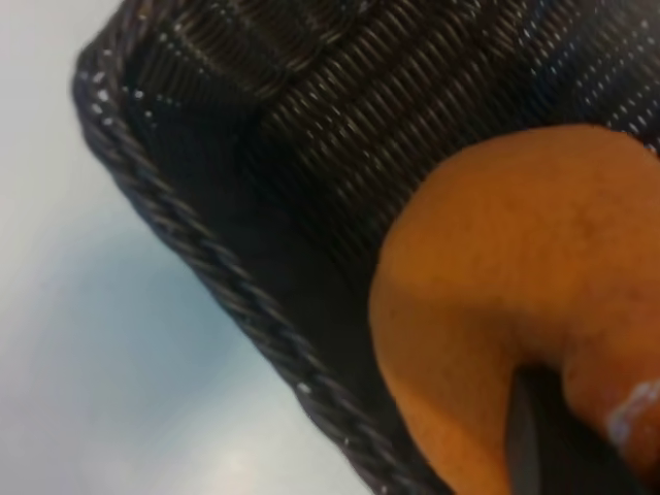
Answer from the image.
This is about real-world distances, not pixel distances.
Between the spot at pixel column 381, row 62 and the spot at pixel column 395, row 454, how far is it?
19.6cm.
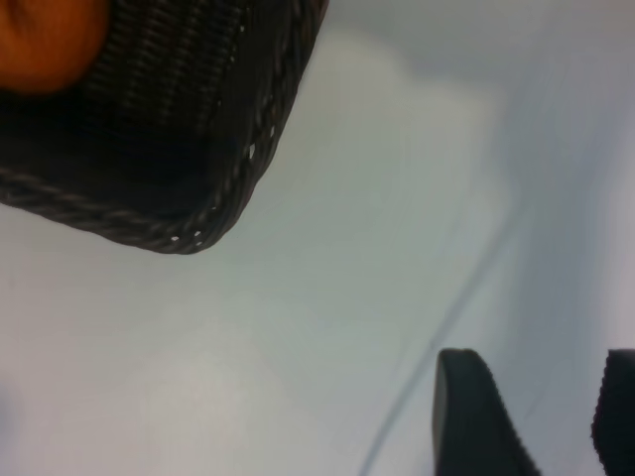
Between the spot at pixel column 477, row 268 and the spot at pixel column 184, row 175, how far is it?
20.6cm.
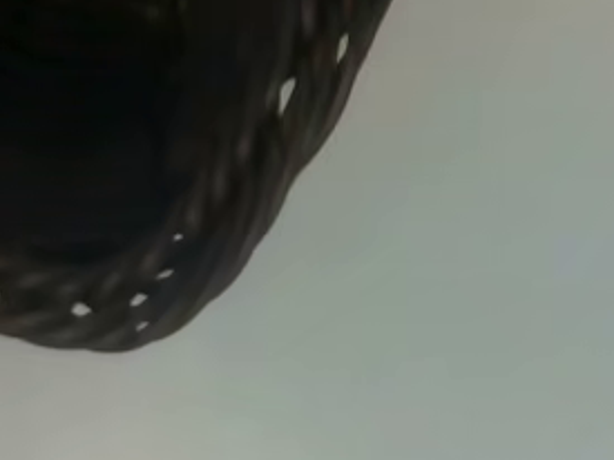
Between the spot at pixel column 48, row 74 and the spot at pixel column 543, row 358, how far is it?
15.1cm.
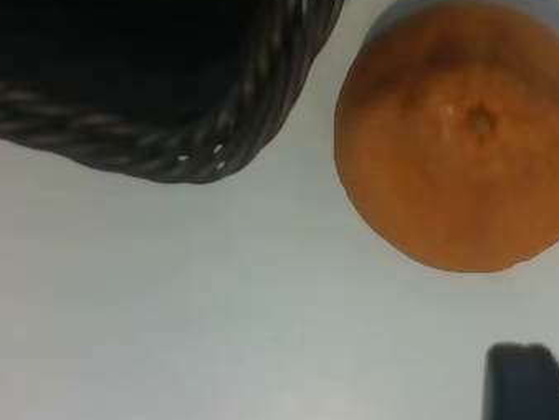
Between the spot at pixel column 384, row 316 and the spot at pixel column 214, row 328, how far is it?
6.9cm.
